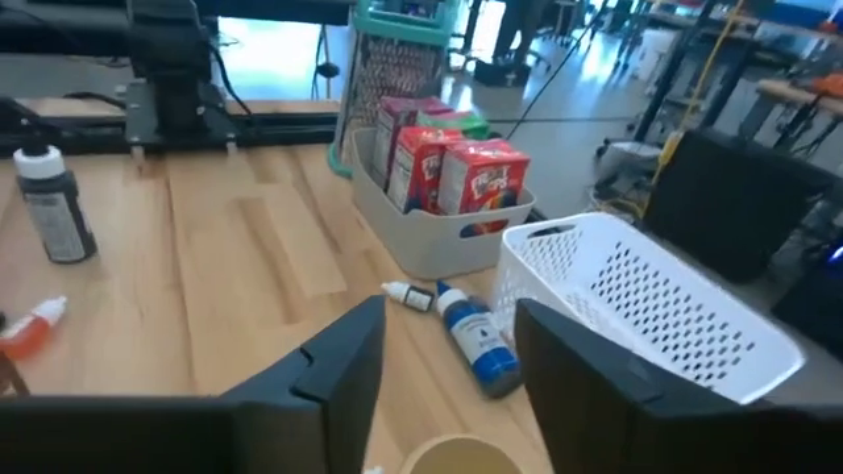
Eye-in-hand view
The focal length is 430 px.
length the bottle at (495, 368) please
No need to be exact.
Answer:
99 mm.
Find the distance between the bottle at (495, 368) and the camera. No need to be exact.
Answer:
311 mm.
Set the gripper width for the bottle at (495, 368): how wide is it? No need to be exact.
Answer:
30 mm.
